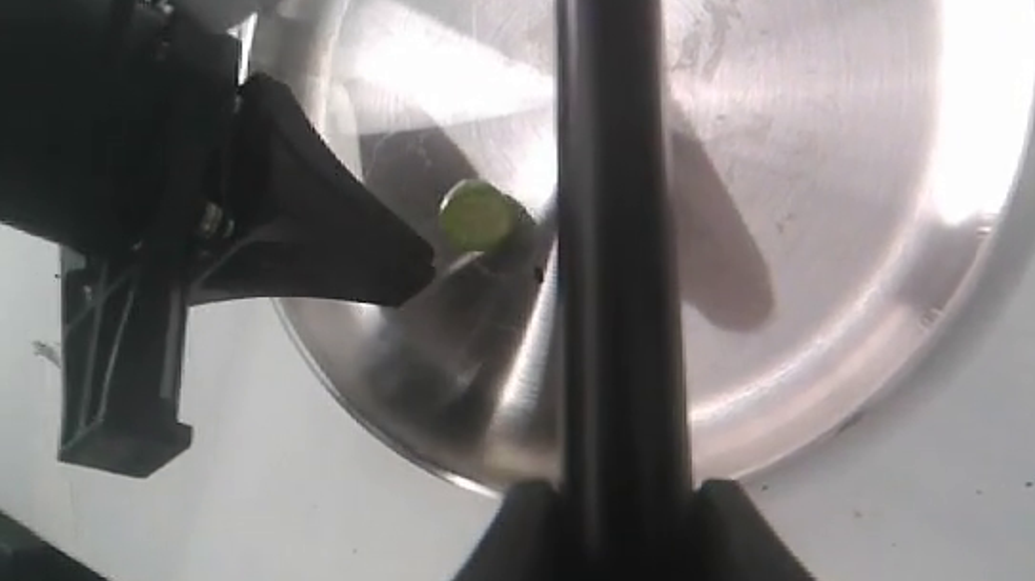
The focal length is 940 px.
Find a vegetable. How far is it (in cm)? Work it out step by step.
Pixel: (481, 216)
Endpoints: (446, 199), (506, 239)
Apparent span = √((506 - 446)² + (239 - 199)²) = 72 px
Actual span ≈ 2.3 cm
Depth = focal length · actual span / apparent span = 940 · 2.3 / 72 = 30.0 cm
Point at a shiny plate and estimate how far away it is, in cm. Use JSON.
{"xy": [852, 52], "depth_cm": 27.8}
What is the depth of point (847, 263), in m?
0.27
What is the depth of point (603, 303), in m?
0.11
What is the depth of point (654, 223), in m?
0.11
